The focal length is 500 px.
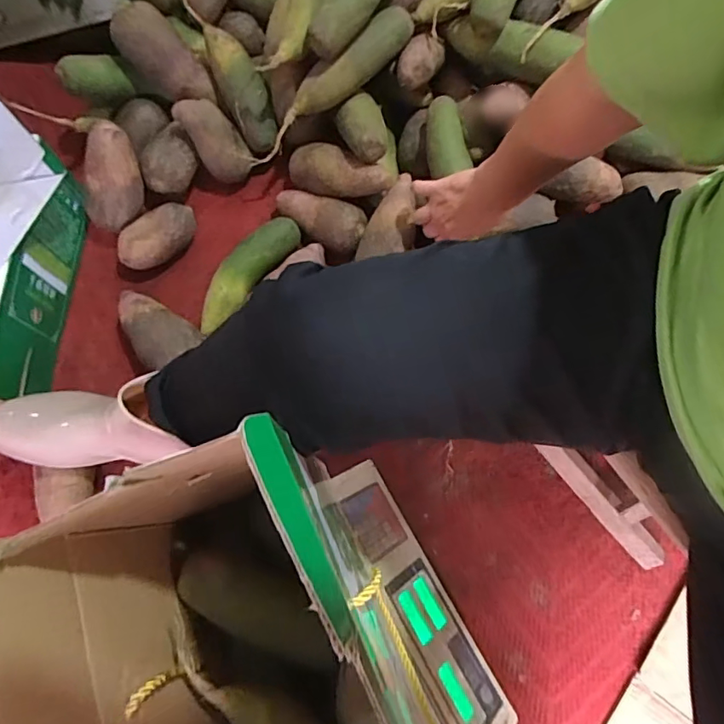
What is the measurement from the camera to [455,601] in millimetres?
607

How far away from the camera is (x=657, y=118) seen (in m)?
0.32

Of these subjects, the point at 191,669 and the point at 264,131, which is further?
the point at 264,131

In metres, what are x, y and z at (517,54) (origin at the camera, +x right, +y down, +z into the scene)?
(0.194, -0.383, 0.626)

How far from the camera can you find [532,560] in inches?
24.87

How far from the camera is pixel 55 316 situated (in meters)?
0.69

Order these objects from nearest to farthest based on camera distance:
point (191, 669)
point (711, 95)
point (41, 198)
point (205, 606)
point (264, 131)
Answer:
point (711, 95)
point (191, 669)
point (205, 606)
point (41, 198)
point (264, 131)

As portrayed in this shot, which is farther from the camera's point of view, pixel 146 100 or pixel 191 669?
pixel 146 100

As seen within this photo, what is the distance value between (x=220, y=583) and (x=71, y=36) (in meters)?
0.85

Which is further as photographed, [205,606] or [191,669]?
[205,606]

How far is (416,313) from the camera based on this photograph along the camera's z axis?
288mm

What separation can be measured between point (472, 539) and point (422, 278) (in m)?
0.45

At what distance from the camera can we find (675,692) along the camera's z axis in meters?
0.58

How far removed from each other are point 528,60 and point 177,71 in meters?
0.47

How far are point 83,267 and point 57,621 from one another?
59.6 cm

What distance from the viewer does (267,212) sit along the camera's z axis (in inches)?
29.97

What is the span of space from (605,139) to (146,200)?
62.7cm

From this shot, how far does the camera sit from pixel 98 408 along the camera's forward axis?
0.57m

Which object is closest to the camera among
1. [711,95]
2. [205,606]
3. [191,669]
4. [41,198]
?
[711,95]

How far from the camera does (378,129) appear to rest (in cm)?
65.9

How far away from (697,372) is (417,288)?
16.7 cm

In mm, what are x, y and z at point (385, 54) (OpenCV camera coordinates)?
(31, -408, 665)

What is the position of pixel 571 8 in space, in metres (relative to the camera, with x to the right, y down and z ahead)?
(0.250, -0.421, 0.599)
